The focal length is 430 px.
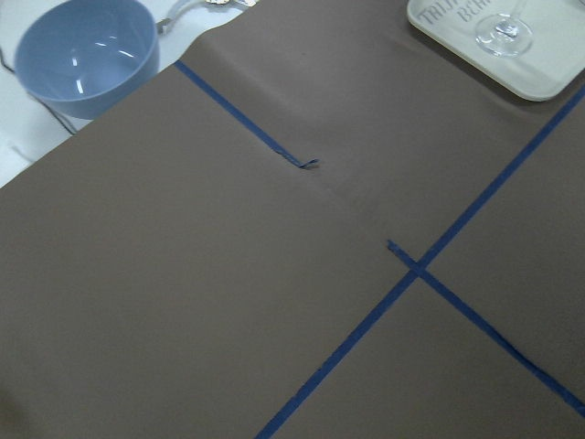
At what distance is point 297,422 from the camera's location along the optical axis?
0.37 meters

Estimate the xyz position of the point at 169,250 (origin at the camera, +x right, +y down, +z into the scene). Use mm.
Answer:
(-126, 29, 435)

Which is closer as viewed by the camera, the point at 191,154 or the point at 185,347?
the point at 185,347

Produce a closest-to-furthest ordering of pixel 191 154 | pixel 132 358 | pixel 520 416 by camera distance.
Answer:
pixel 520 416
pixel 132 358
pixel 191 154

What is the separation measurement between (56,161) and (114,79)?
183 mm

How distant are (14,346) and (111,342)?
0.315 ft

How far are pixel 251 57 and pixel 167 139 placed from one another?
0.15 m

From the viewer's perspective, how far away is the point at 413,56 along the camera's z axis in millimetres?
515

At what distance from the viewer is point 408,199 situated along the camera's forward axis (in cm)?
44.3

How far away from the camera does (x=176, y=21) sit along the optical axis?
0.64 meters

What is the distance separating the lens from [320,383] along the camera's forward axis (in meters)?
0.38

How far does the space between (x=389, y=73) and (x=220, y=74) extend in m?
0.20

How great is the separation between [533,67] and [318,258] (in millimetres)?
344

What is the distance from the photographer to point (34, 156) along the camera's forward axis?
58.5cm

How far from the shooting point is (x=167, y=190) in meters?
0.46

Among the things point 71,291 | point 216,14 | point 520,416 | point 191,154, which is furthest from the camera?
point 216,14

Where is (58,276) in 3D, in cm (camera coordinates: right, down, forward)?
(-23.8, 5.5, 43.0)

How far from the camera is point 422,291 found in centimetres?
40.6

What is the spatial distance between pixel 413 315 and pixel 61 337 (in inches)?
13.21

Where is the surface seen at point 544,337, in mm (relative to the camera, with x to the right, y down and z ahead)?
(228, 105, 384)

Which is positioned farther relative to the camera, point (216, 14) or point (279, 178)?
point (216, 14)

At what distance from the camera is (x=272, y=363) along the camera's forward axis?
38.8 centimetres

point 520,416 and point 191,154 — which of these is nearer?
point 520,416
